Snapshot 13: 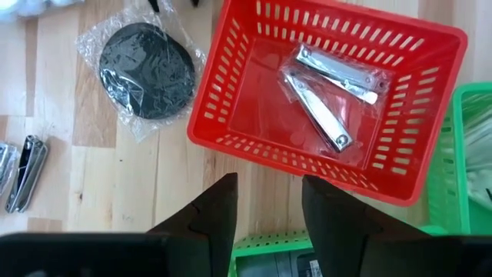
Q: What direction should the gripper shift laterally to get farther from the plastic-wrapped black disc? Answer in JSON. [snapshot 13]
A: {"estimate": "right"}
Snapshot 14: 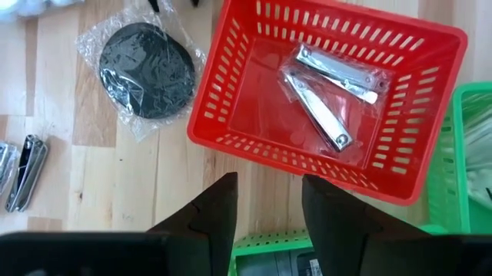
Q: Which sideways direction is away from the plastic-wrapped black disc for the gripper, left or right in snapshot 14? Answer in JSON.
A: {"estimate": "right"}
